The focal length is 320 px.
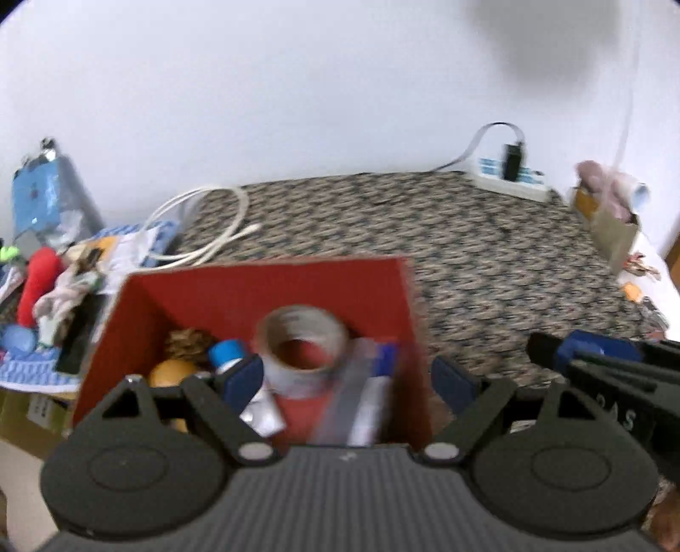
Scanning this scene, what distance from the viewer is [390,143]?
1.925 feet

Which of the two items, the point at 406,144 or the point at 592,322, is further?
the point at 406,144

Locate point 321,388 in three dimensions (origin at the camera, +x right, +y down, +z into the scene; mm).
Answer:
(-29, 103, 295)

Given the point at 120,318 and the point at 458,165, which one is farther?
the point at 458,165

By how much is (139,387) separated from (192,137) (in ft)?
2.03

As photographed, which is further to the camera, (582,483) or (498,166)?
(498,166)

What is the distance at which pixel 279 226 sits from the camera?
0.52m

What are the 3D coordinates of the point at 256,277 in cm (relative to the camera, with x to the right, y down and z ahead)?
(-8.9, -0.4, 28.8)

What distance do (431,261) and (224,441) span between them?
1.372ft

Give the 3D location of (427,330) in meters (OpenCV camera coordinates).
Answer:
(0.092, 0.059, 0.368)

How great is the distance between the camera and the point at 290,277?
0.950 ft

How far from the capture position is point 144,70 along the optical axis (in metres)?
0.41

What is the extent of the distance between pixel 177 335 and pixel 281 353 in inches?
4.85

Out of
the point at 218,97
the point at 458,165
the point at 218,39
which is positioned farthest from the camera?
the point at 458,165

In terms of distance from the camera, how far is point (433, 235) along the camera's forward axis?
0.49 m

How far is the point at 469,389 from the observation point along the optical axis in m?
0.10

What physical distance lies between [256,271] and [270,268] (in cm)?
1.4

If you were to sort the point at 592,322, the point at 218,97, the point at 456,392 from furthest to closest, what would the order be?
the point at 218,97, the point at 592,322, the point at 456,392

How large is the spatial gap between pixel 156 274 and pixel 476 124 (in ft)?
2.02

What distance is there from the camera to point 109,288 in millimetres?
448

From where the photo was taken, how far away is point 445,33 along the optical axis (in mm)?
416

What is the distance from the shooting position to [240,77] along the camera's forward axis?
1.518ft

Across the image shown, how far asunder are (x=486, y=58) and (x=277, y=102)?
40.7cm
